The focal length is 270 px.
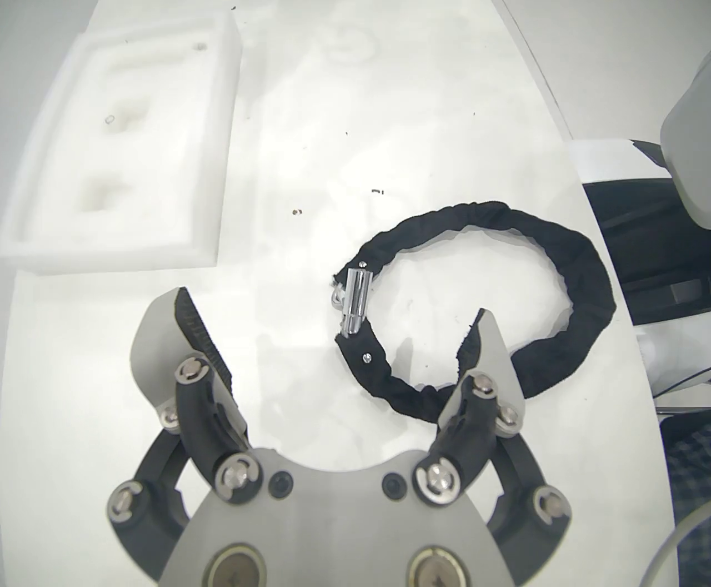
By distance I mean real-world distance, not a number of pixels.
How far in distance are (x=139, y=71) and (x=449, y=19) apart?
0.385 m

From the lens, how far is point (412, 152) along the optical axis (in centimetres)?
26.7

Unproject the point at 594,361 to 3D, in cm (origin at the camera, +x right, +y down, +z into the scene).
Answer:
(21.2, 5.2, 21.0)

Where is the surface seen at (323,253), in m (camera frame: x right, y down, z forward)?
(-0.016, -0.042, 0.243)

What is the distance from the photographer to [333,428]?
205 mm

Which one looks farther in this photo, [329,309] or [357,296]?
[329,309]

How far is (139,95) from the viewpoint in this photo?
0.867ft

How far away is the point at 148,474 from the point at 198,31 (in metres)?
0.428

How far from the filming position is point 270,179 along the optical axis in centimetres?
26.5

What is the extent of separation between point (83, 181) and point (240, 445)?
0.317 metres

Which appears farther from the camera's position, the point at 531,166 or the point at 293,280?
the point at 531,166

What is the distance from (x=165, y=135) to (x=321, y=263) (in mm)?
198

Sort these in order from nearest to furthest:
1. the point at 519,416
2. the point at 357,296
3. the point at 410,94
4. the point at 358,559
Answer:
the point at 358,559 → the point at 519,416 → the point at 357,296 → the point at 410,94

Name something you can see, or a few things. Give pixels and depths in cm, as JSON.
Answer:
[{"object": "lock", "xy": [356, 301], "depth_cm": 19.6}]

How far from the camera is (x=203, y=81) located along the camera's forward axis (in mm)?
261

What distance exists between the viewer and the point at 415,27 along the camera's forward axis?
0.315 metres

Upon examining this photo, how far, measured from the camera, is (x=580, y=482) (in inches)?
7.35

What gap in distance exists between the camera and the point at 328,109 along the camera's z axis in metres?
0.285
